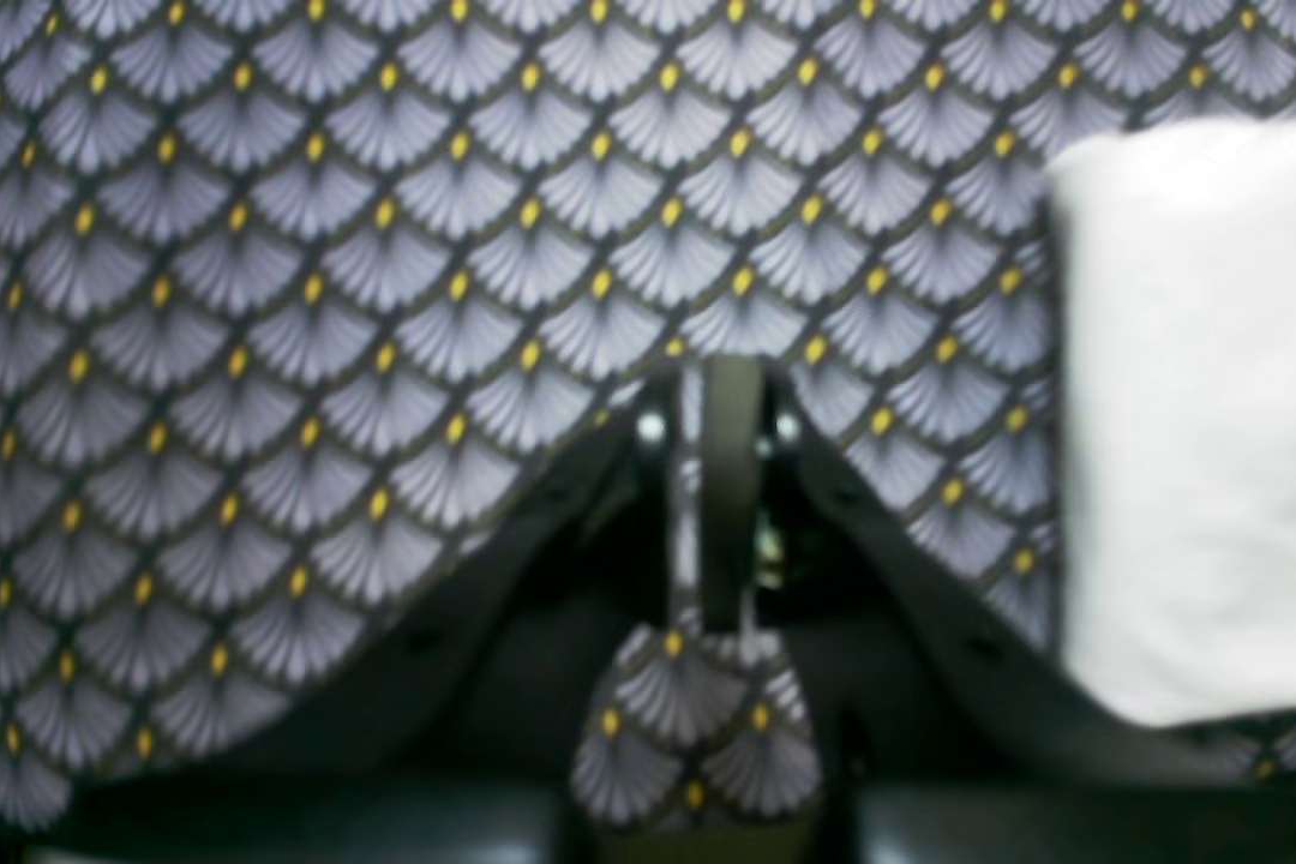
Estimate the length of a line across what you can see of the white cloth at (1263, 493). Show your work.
Actual span ≈ 13.9 cm
Opposite edges: (1251, 122), (1271, 710)
Apparent span = sqrt((1271 - 1251)^2 + (710 - 122)^2) = 588 px
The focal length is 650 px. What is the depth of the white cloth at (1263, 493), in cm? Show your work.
Distance = focal length * actual span / apparent span = 650 * 13.9 / 588 = 15.4 cm
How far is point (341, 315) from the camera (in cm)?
17.5
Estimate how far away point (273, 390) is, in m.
0.173
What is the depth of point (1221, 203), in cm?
14.8
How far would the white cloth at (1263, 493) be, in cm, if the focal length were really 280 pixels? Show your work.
Distance = focal length * actual span / apparent span = 280 * 13.9 / 588 = 6.6 cm
